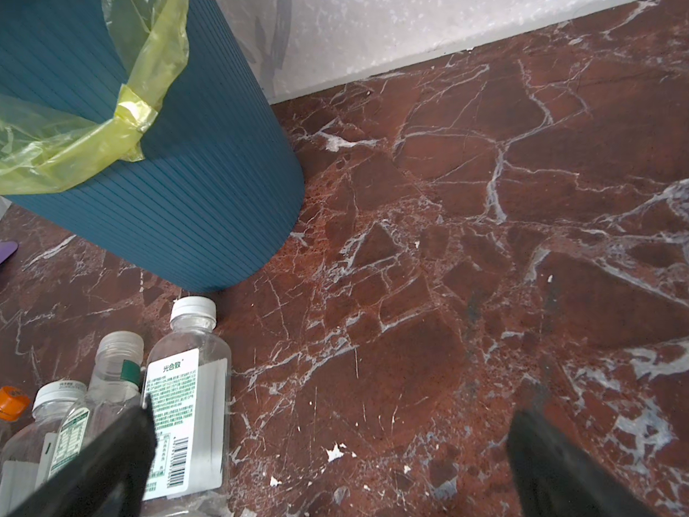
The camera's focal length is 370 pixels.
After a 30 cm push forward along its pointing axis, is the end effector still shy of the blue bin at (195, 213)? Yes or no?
no
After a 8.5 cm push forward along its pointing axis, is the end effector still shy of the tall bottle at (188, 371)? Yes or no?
yes
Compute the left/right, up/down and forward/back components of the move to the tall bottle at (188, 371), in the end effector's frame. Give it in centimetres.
left: 11, down: 16, forward: 16
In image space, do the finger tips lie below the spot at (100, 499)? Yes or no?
no
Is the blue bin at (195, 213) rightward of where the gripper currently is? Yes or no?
no
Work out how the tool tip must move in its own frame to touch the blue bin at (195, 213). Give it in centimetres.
left: 10, down: 5, forward: 21
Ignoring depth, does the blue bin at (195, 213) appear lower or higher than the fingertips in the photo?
higher
